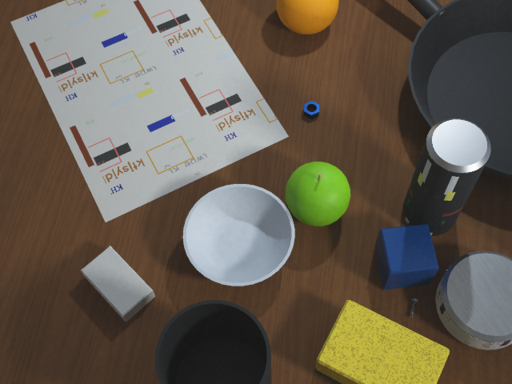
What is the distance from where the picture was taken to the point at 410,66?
728 mm

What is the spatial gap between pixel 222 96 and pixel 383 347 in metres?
0.327

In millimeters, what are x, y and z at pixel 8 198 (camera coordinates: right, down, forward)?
(-254, 6, 721)

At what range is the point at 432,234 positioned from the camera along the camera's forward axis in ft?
2.230

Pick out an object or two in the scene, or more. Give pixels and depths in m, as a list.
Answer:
- block [406, 256]: 0.631 m
- nut [311, 114]: 0.748 m

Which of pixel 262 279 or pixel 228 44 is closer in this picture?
pixel 262 279

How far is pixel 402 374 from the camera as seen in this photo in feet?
1.938

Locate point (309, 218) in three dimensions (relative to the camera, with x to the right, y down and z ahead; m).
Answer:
(0.050, 0.025, 0.662)

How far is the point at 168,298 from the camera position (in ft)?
2.185

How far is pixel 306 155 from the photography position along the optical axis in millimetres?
734

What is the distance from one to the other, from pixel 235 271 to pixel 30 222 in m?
0.215

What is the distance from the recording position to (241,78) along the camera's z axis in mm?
782

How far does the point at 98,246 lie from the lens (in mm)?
693

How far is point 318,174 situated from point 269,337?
0.157 m

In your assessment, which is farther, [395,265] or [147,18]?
[147,18]

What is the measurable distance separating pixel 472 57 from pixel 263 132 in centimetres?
25.0

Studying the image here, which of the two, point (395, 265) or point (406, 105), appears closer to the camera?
point (395, 265)

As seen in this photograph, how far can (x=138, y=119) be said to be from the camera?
761mm
